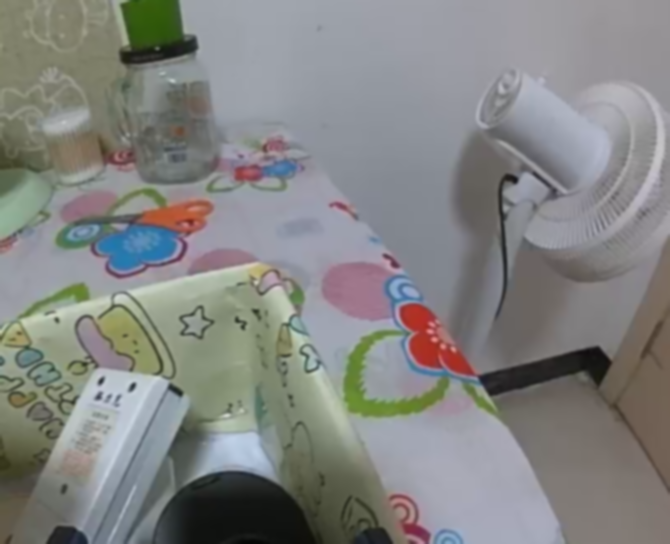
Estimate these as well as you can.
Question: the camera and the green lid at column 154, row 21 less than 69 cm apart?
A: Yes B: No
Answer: A

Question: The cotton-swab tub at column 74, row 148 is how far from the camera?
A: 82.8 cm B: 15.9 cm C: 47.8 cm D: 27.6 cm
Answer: C

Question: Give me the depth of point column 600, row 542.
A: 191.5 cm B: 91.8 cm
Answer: B

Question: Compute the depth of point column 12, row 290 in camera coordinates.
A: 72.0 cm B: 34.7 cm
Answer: B

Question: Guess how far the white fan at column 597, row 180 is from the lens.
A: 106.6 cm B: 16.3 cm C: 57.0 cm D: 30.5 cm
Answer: C

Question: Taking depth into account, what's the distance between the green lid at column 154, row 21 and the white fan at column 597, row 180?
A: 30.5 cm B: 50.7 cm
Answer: B

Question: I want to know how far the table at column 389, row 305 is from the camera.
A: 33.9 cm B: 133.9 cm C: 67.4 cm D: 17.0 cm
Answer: A

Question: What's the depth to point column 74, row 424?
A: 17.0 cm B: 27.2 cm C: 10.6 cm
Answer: A

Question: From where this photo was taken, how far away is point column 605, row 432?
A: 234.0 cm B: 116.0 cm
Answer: B

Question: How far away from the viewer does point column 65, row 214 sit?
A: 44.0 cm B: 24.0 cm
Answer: A

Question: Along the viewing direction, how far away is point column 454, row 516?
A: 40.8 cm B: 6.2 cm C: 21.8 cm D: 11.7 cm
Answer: C

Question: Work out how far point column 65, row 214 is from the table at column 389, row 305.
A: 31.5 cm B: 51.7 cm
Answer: A

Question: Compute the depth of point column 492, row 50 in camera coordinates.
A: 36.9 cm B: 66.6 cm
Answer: B

